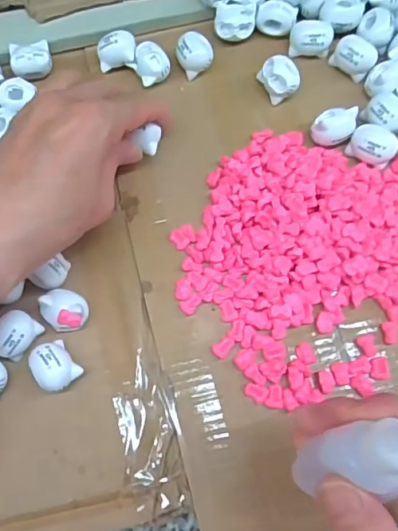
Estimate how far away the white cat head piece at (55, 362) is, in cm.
26.6
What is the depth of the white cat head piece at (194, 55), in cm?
32.7
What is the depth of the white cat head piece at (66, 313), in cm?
27.7
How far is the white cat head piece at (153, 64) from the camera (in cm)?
32.4
